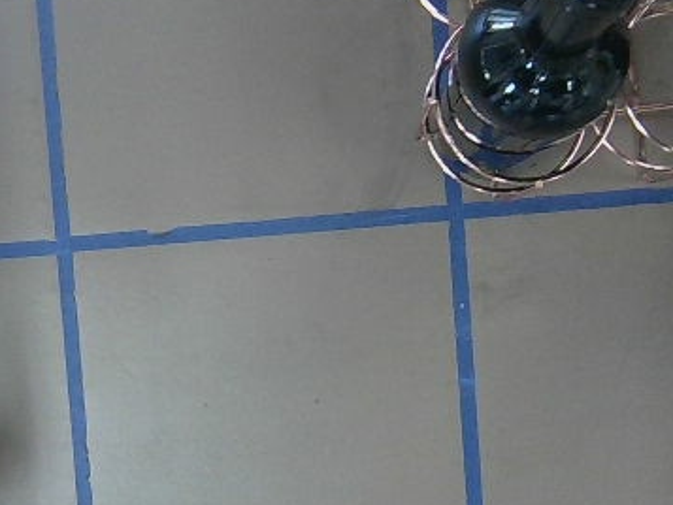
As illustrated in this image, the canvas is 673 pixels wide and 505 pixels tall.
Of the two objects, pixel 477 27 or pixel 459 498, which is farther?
pixel 459 498

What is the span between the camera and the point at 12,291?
543 mm

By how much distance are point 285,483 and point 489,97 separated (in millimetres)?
282

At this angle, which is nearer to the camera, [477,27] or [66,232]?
[477,27]

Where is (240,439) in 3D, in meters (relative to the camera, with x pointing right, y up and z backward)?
(-0.060, -0.118, -0.539)

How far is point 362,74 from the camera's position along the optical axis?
0.54 meters

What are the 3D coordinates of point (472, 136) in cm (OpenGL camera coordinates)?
(6.5, 5.6, -42.7)

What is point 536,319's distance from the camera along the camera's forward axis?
1.752ft

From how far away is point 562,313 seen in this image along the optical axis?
0.53 meters

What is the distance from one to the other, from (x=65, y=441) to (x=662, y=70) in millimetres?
431

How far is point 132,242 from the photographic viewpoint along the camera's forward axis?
0.54 metres

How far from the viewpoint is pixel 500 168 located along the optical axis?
18.25 inches

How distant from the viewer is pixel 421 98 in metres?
0.54

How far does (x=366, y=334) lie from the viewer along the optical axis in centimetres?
53.7

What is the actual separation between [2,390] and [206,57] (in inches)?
9.74

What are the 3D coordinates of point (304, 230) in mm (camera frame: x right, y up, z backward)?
(-20, 13, -539)

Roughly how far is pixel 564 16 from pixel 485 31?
0.06 meters

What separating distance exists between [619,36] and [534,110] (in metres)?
0.04

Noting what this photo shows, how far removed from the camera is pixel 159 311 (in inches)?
21.29

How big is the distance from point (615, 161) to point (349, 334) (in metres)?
0.19

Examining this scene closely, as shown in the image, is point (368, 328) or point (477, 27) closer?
point (477, 27)
